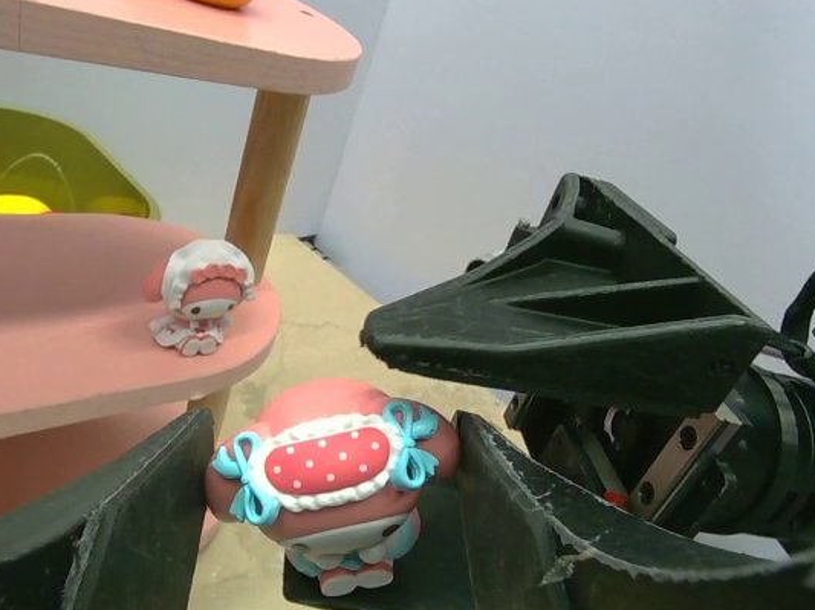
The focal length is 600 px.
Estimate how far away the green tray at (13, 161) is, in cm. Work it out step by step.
Physical size ≈ 8.3 cm
Edges: (8, 193), (21, 111)
Apparent size = √((21 − 8)² + (193 − 111)²) = 83 px
Distance = focal length × physical size / apparent size = 600 × 8.3 / 83 = 60.0 cm
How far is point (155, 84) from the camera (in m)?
0.675
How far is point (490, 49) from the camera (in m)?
0.735
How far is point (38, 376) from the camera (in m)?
0.270
